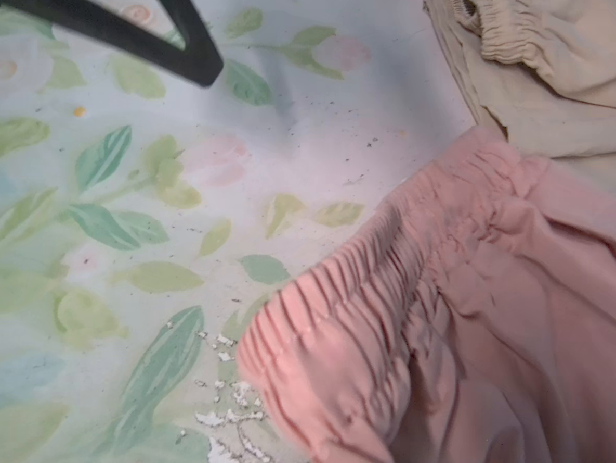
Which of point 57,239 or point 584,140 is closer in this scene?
point 57,239

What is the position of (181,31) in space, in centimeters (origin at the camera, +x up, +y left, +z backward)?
(6.2, 4.1, -12.3)

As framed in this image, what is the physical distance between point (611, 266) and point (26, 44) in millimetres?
376

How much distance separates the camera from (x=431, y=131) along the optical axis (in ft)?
0.787

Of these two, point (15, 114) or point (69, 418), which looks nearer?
point (69, 418)

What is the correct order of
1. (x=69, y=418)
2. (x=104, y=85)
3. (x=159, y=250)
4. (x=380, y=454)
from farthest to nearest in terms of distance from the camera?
(x=104, y=85)
(x=159, y=250)
(x=69, y=418)
(x=380, y=454)

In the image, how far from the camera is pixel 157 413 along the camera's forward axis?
156 mm

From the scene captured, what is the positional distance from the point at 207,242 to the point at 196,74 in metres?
0.087

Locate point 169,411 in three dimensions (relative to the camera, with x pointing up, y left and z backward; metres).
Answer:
(-0.074, 0.060, -0.157)

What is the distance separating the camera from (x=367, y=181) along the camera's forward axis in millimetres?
218

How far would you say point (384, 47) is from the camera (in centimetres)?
27.9

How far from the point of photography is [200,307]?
179mm

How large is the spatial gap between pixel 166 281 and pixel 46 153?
111mm

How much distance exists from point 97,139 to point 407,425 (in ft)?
0.746

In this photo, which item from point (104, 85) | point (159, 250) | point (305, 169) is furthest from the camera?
point (104, 85)

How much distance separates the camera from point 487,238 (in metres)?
0.180

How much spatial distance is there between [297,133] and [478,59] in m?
0.146

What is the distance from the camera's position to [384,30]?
29.0 cm

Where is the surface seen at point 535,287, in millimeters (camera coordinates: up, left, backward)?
(-26, -113, -165)

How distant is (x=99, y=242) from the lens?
0.639 feet

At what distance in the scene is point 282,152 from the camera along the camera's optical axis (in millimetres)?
227

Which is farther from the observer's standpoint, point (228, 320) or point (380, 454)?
point (228, 320)
